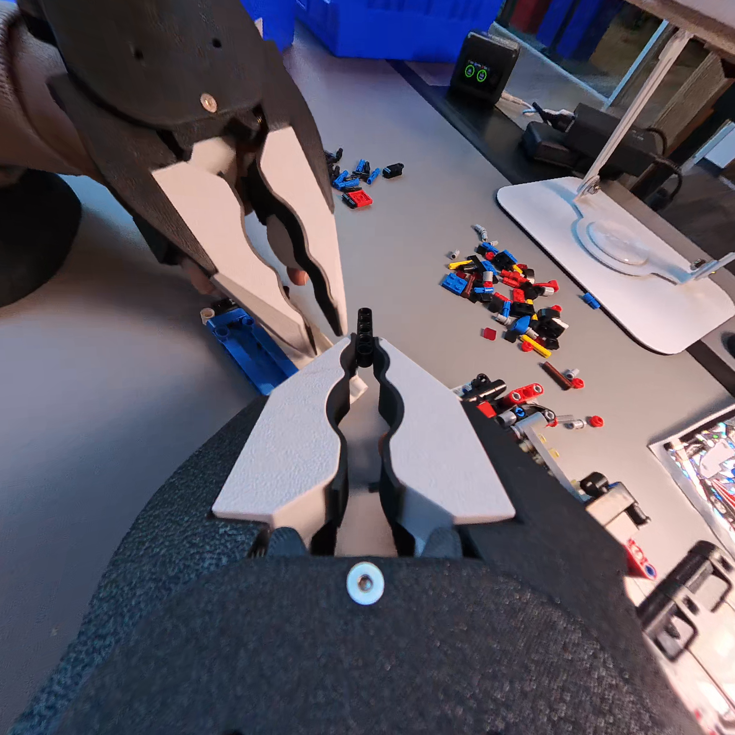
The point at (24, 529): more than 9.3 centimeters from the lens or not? yes
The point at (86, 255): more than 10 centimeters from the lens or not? yes
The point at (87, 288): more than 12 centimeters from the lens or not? yes
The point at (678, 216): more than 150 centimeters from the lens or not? yes
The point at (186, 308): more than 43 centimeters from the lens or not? no
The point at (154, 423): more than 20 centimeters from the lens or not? no
